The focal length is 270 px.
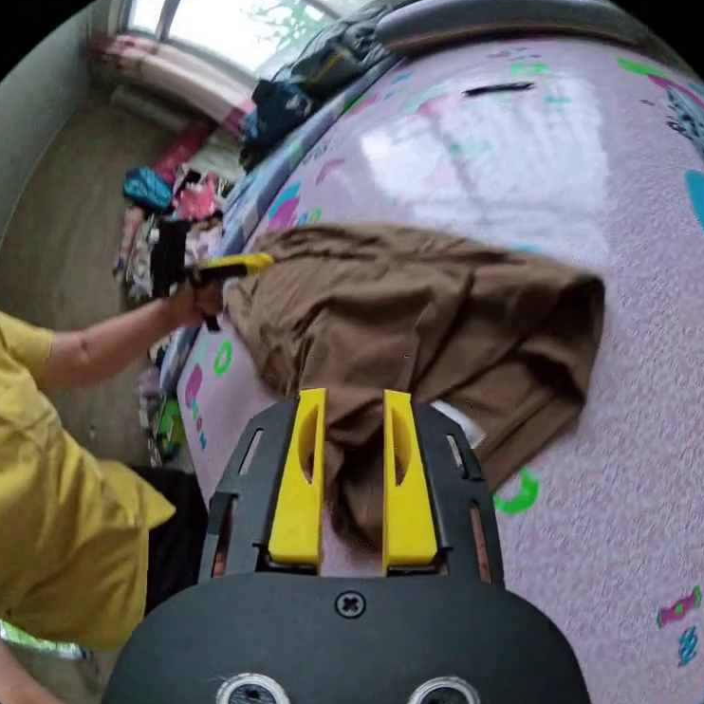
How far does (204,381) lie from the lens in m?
0.624

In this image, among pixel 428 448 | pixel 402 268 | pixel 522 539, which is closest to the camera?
pixel 428 448

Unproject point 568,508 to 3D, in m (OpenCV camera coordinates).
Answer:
(0.150, 0.097, 0.123)

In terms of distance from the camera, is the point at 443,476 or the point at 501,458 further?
the point at 501,458

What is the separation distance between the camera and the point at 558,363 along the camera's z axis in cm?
16.0

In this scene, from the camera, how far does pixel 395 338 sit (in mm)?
246

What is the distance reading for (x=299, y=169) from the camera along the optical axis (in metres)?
0.745

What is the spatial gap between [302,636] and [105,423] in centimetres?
387.1

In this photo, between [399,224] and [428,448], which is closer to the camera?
[428,448]

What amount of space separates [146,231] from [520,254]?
106.22 inches

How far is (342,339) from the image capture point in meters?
0.271

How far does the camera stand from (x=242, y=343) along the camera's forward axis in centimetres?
52.6

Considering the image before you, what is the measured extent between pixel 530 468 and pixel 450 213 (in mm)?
281

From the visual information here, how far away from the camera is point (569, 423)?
147mm

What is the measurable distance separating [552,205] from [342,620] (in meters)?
0.339

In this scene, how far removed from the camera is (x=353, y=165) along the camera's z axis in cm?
50.4

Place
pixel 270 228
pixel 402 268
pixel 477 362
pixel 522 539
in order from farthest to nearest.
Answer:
1. pixel 270 228
2. pixel 402 268
3. pixel 477 362
4. pixel 522 539

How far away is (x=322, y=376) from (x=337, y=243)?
232 mm

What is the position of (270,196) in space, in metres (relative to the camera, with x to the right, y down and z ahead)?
(-0.257, -0.514, 0.784)

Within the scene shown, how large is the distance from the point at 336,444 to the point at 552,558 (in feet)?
0.634

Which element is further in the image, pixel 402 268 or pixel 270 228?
pixel 270 228

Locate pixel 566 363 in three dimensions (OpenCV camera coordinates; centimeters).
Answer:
(14.3, 0.2, 14.5)

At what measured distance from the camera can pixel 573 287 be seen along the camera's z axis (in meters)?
0.144
